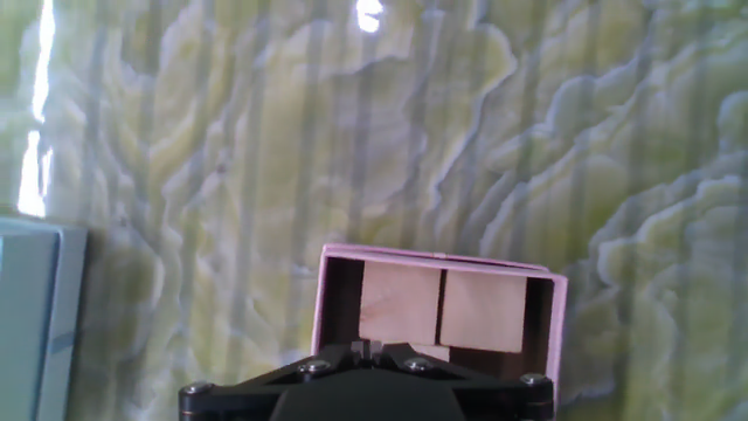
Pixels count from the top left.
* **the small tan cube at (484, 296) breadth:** 4.9 cm
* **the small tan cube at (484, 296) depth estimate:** 32.6 cm
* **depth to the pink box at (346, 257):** 31.5 cm
